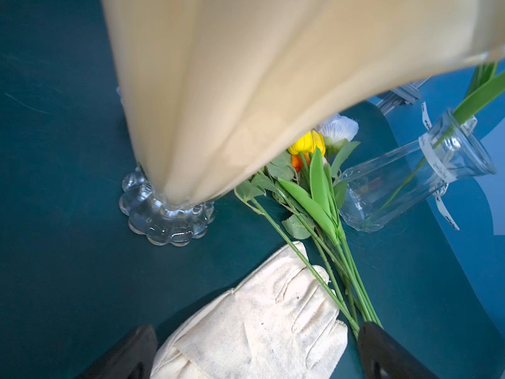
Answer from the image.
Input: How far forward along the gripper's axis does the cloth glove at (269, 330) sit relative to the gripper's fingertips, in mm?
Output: approximately 74mm
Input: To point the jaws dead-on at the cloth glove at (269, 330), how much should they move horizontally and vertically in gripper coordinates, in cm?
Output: 1.1cm right, 11.6cm down
